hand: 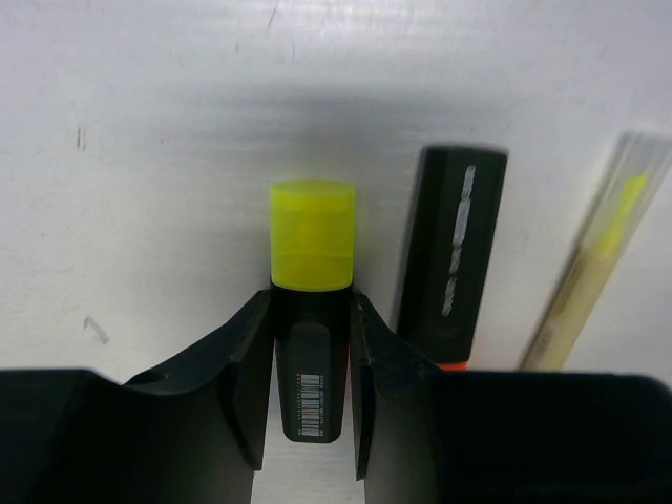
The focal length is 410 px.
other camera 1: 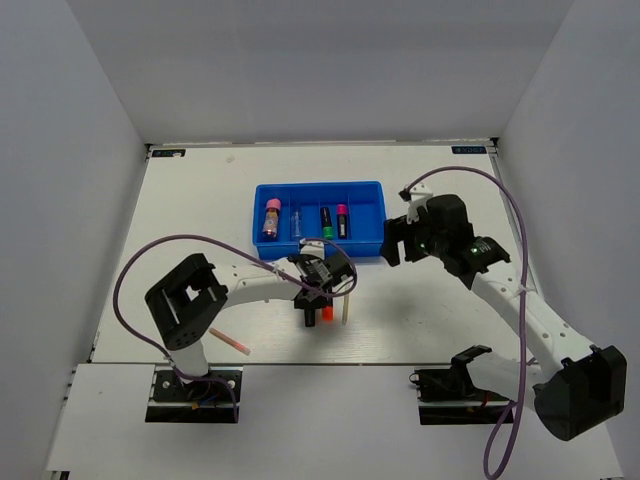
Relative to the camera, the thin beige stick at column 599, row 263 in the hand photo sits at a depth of 5.6in.
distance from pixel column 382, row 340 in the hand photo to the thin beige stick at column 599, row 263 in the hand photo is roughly 3.7in
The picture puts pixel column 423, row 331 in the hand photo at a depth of 5.4in.
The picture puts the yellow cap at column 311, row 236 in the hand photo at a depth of 4.6in.
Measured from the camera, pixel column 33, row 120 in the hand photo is 5.0in away.
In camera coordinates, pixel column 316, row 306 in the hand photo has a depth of 5.0in.
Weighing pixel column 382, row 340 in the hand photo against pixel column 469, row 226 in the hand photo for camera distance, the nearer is pixel column 382, row 340 in the hand photo.
